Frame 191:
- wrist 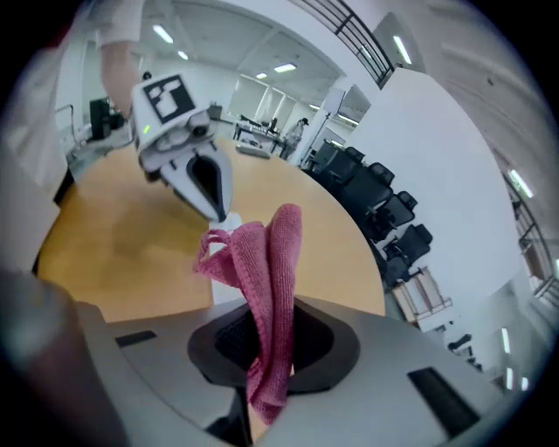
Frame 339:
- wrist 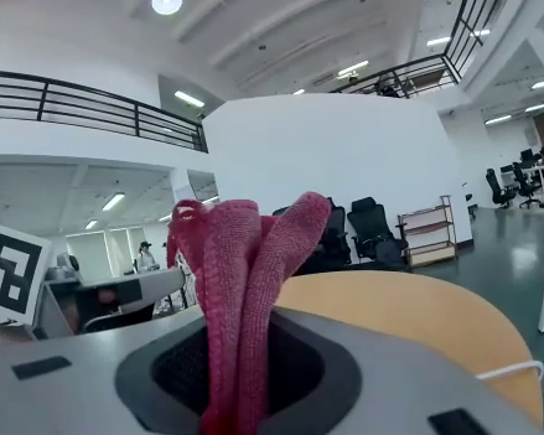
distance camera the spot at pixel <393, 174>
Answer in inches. 99.2 in
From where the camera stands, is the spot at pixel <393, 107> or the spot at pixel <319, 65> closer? The spot at pixel <393, 107>
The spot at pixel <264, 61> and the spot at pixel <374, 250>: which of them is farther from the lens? The spot at pixel <264, 61>
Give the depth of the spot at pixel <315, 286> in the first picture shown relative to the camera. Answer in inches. 10.6 in
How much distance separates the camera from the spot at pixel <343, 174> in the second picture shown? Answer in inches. 108.9 in
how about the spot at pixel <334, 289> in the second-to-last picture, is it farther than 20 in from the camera No
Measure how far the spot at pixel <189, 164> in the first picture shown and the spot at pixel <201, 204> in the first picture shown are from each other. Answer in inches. 2.2 in
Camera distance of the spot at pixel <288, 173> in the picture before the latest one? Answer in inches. 24.5 in
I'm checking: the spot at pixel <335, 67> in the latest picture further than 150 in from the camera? Yes
